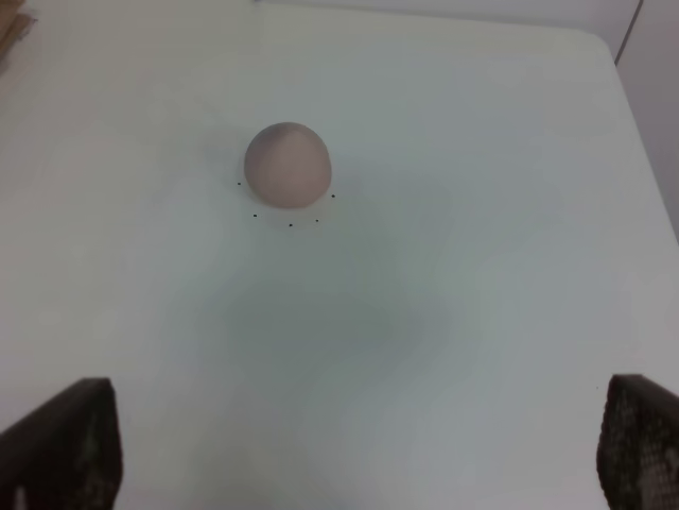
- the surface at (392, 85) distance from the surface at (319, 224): 20cm
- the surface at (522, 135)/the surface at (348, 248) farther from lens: The surface at (522, 135)
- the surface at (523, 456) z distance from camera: 39cm
